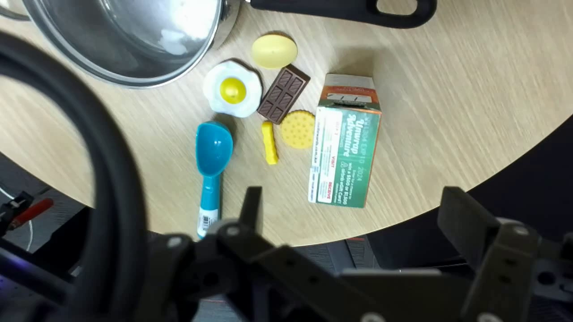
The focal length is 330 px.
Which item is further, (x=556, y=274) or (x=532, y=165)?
(x=532, y=165)

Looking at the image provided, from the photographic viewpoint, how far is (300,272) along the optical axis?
3.46 inches

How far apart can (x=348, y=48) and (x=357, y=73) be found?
2.9 cm

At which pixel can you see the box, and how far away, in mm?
(344, 156), 269 mm

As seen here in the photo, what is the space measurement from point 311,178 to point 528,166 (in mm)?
542

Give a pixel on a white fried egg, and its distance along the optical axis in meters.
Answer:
(233, 89), 0.371 meters

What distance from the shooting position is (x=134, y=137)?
1.404 feet

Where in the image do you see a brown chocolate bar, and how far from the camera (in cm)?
(284,94), 36.8 cm

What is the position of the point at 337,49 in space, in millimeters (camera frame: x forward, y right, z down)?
(349, 51, -119)

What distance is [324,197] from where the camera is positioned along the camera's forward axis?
0.29 metres

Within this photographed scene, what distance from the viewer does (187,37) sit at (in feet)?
1.17

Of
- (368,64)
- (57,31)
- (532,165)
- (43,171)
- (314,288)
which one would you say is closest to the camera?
(314,288)

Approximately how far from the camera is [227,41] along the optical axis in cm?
36.0

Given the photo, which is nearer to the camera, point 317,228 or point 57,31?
point 57,31

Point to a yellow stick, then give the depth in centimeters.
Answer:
[269, 143], 39.6 centimeters

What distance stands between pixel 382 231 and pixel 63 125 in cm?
63.0

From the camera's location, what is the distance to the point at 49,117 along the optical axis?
1.410 feet

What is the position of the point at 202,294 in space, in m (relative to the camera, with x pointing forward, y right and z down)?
(0.116, -0.031, 0.047)

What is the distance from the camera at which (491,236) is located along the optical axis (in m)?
0.12

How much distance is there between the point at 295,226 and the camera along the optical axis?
0.46 m

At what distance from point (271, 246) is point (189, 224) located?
407mm

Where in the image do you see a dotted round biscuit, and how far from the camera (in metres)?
(298,130), 0.389 metres
